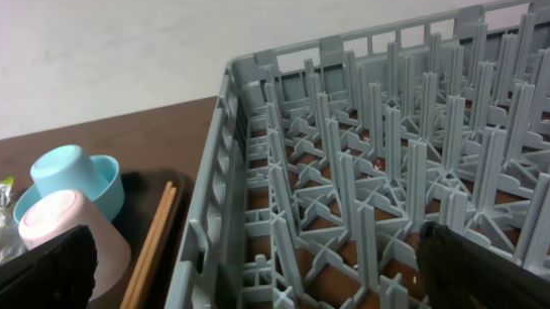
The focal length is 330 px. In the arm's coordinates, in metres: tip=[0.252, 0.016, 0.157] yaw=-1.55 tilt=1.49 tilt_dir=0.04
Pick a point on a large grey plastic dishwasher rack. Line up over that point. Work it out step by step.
Large grey plastic dishwasher rack: at (367, 143)
Going straight down, the gripper lands: below the image
Error right in the image ≈ 0.102 m
Error up in the image ≈ 0.264 m
Image right, in the arm's axes = (cos(yaw), sin(yaw)) = (cos(-1.55), sin(-1.55)) = (0.021, -1.000)
Image up, in the arm's axes = (-sin(yaw), cos(yaw)) = (1.000, 0.021)
Move = error right × image right + error up × image up = 0.102 × (0.021, -1.000) + 0.264 × (1.000, 0.021) = (0.266, -0.096) m
Target = tip + move = (0.252, 0.016) + (0.266, -0.096) = (0.518, -0.080) m
Distance to move = √(0.266² + (-0.096)²) = 0.283 m
Lined up already (within 0.02 m)? 0.283 ≥ 0.02, so no
